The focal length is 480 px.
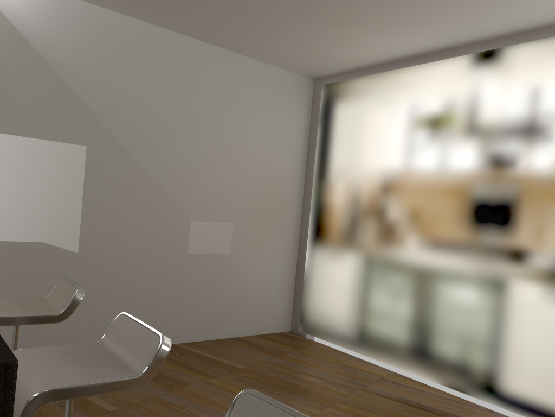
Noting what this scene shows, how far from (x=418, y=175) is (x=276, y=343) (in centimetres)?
209

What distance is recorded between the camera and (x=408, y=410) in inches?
131

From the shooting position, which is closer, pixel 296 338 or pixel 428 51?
pixel 428 51

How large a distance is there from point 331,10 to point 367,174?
1607 millimetres

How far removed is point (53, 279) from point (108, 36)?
196 centimetres

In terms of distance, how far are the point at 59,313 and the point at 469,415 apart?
109 inches

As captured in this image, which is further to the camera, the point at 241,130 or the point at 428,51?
the point at 241,130

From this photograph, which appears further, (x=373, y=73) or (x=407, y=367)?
(x=373, y=73)

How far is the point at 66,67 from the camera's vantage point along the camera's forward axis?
3656mm

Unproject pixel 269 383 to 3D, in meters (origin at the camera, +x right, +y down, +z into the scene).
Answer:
(-0.06, 1.30, 3.58)

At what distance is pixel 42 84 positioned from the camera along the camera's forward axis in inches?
140

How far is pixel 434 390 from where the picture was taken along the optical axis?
12.4ft

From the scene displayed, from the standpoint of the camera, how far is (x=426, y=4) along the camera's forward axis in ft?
10.5

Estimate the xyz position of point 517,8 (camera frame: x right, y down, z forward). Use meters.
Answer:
(1.57, -1.31, 3.15)

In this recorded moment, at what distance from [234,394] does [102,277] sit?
4.80 feet

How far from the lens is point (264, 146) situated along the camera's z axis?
4872mm

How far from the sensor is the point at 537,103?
11.1 feet

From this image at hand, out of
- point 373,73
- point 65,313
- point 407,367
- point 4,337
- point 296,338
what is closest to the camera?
point 65,313

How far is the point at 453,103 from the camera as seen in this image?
3.88m

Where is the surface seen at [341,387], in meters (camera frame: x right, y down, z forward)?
(0.49, 1.36, 3.64)

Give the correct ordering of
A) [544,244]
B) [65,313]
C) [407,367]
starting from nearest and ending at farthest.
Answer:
1. [65,313]
2. [544,244]
3. [407,367]

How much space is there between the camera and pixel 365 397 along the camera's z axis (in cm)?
348

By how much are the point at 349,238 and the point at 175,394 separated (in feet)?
7.22
